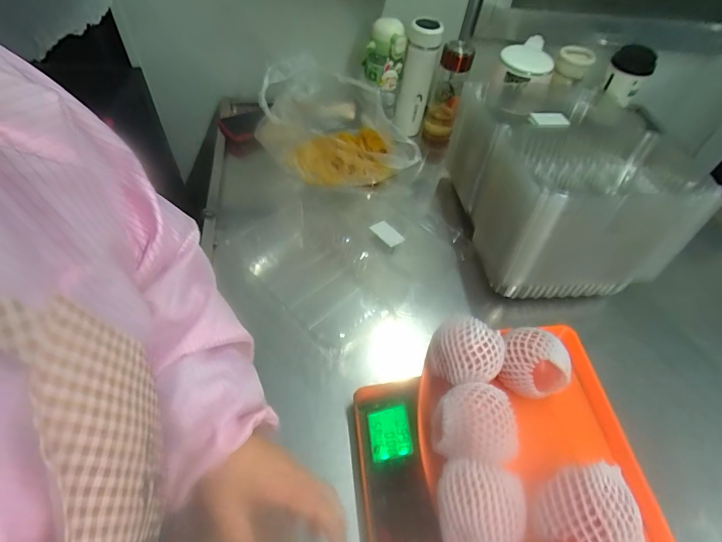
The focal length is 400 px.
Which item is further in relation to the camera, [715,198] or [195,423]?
[715,198]

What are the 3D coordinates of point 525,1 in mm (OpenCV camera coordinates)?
(453, -740, 1097)

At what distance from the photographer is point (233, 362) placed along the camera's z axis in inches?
14.45

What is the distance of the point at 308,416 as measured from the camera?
21.77 inches

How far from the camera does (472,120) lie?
69.9cm

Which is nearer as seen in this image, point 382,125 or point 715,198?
point 715,198

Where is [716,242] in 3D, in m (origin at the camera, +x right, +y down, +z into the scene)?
(0.920, -0.075, 1.022)

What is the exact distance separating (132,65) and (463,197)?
28.75 inches

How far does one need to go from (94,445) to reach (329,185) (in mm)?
667

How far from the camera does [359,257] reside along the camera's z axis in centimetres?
68.5

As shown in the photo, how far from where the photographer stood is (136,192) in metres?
0.324

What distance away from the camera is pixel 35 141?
0.185 meters

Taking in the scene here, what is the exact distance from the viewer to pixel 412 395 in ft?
1.587

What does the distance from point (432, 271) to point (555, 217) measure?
25.2cm

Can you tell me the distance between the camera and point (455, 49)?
80.3 cm

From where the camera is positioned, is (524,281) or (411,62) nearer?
(524,281)

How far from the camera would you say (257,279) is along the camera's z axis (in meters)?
0.616

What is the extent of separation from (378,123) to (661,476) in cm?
75.5

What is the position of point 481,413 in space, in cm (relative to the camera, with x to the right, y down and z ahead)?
(11.2, 13.3, 36.6)

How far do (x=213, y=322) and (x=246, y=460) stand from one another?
0.125 meters

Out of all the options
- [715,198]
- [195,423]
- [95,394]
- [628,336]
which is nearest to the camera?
[95,394]

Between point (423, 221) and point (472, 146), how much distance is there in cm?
16.2

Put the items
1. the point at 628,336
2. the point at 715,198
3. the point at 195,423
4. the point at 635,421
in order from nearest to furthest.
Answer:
the point at 195,423
the point at 715,198
the point at 635,421
the point at 628,336
